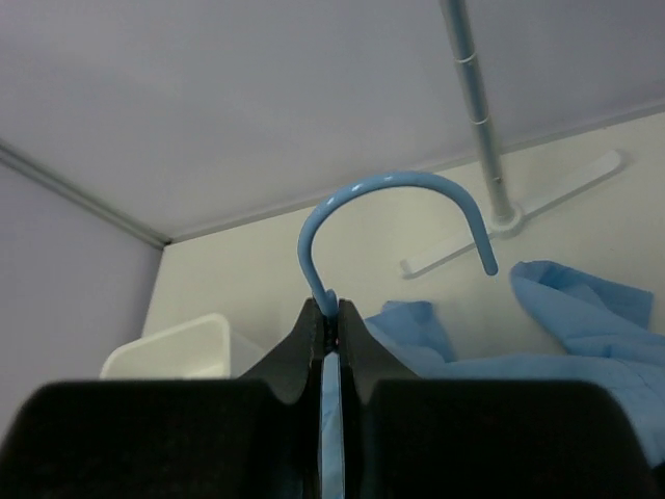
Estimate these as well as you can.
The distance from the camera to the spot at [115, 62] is 59.8 centimeters.
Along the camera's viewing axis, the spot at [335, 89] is 62.7 centimeters out.
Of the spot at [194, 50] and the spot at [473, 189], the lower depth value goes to the spot at [194, 50].
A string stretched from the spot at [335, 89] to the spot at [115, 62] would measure 32.9 centimeters.
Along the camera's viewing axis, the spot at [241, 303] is 84.7 centimeters out.
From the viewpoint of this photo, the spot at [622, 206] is 57.9 centimeters away.
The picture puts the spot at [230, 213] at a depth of 94.6 centimeters.
